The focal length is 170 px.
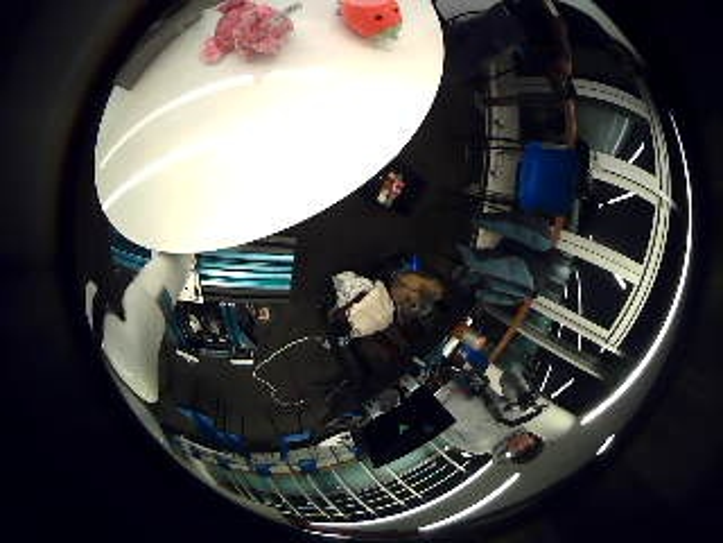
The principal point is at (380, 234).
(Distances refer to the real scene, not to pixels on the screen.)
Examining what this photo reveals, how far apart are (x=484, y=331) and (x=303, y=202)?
3.294 metres

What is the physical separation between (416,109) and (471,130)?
1746mm

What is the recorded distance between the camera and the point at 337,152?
294 millimetres

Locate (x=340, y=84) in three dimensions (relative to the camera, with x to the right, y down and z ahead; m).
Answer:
(-0.081, -0.273, 0.250)

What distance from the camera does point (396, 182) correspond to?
3.843ft

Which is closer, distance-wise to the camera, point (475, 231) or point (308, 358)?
point (308, 358)

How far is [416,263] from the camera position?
1.128 metres

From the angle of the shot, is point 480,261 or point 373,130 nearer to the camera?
point 373,130

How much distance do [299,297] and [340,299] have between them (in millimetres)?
333

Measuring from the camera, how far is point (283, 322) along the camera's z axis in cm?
107.7

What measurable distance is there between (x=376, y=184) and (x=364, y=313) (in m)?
0.884

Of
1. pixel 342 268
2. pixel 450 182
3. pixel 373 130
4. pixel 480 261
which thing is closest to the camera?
pixel 373 130

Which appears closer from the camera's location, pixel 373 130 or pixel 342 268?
pixel 373 130

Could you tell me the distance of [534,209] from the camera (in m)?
0.908

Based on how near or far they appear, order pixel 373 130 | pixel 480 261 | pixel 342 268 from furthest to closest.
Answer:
pixel 342 268 > pixel 480 261 > pixel 373 130

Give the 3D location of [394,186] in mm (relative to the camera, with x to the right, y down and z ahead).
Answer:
(80, -304, 1172)

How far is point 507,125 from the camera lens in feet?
5.615

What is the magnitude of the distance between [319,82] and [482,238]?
2401 millimetres

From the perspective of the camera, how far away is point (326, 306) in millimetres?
1152

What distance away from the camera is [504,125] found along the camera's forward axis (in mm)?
1712

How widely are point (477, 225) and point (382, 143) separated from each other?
3.635ft

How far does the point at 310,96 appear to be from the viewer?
23.3 centimetres

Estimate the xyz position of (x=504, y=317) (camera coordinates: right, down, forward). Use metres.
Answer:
(1.943, 1.402, 2.114)
